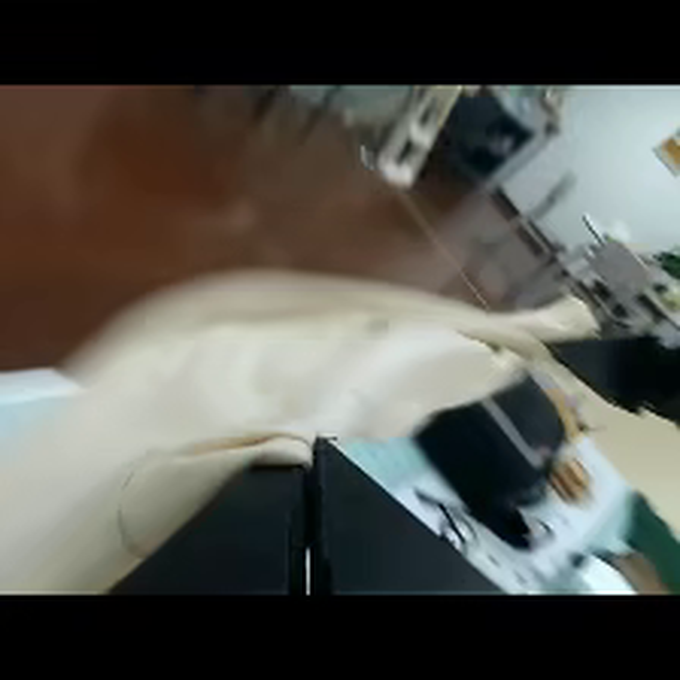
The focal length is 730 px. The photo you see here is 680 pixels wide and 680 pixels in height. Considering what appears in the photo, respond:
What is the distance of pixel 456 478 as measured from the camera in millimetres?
1263

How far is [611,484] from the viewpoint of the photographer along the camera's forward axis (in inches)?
70.19

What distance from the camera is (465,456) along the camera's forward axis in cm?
124.8

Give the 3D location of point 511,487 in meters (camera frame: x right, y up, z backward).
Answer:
(0.332, -0.232, -1.246)

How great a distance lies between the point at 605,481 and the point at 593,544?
0.316 meters

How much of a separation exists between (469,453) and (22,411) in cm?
78.1

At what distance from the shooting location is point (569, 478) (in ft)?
5.255

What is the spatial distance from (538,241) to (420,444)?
10.875ft

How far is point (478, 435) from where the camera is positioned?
1.230 metres

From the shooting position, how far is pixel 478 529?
3.938 ft

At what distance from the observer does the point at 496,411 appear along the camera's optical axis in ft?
4.065

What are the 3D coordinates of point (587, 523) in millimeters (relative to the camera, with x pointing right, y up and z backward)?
(567, -361, -1528)

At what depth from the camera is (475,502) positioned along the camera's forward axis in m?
1.264

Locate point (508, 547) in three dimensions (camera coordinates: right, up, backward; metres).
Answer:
(0.323, -0.332, -1.232)

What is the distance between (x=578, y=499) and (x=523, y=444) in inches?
16.77

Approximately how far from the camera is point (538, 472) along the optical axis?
1226 mm
